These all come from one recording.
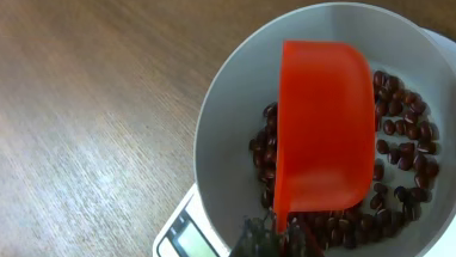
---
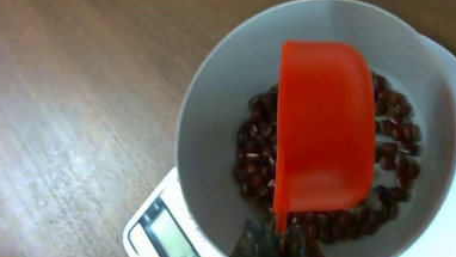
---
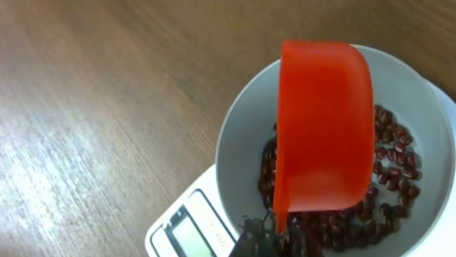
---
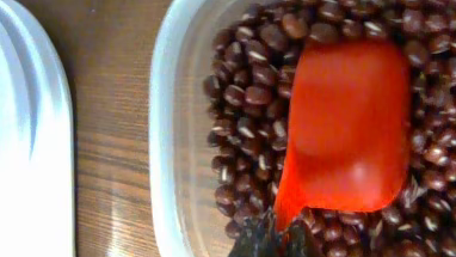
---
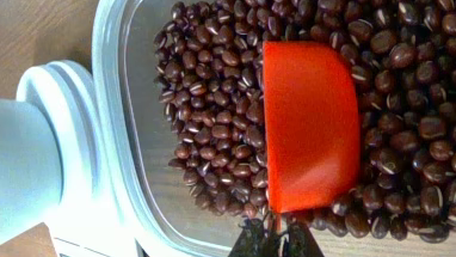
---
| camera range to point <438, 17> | 9 centimetres |
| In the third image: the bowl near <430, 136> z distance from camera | 19 centimetres |
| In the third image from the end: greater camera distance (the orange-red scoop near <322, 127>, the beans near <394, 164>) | The beans |
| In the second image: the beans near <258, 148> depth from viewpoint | 20 centimetres |
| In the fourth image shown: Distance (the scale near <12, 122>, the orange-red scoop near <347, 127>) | 20 centimetres |
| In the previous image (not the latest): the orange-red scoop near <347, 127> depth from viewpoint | 10 centimetres |
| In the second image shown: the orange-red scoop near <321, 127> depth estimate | 9 centimetres |
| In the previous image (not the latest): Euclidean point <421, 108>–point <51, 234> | 22 centimetres |
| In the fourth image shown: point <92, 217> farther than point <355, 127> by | 16 centimetres |
